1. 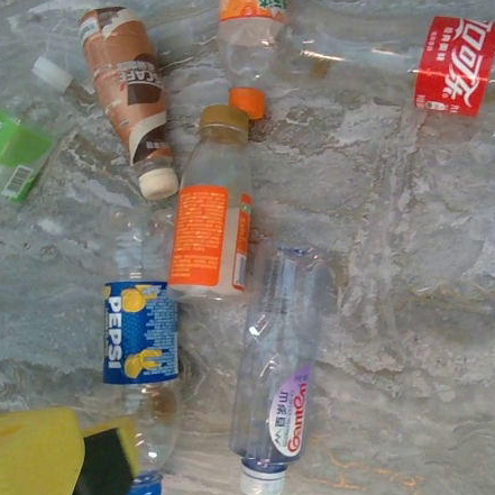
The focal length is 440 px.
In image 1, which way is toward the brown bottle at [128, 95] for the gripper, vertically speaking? up
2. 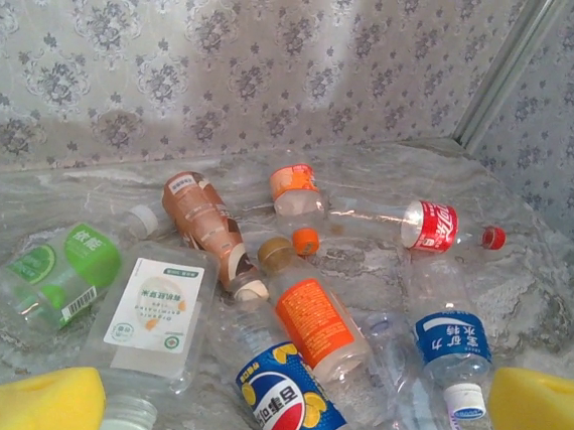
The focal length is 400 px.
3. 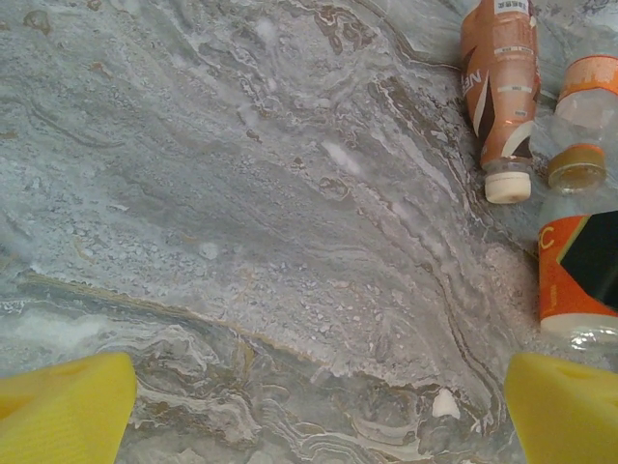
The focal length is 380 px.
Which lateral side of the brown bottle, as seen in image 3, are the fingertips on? left
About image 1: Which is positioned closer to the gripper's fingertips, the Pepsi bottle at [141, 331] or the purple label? the purple label
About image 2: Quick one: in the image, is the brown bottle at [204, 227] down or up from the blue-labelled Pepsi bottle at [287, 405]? up
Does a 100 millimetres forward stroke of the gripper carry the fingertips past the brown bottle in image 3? no
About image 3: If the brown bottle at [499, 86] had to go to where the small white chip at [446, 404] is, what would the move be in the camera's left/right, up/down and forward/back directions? 57 millimetres to the left; 223 millimetres down; 44 millimetres back
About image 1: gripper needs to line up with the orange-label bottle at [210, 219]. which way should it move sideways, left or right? left
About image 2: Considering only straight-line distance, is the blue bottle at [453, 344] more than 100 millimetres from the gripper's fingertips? yes
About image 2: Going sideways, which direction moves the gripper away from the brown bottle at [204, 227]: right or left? right
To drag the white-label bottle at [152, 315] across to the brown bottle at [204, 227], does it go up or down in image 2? up
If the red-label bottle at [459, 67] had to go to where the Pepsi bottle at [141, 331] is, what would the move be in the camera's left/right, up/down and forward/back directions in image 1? 222 millimetres to the left; 180 millimetres down; 44 millimetres forward
